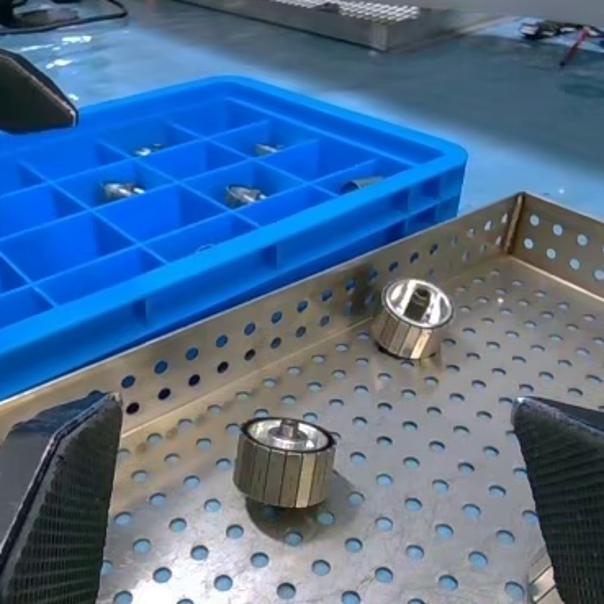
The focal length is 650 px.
Edge to edge, how wide is the metal roller at [285, 455]? Answer: 1.3in
How far is the metal roller at [285, 455] from where the picture was taken? Answer: 8.4in
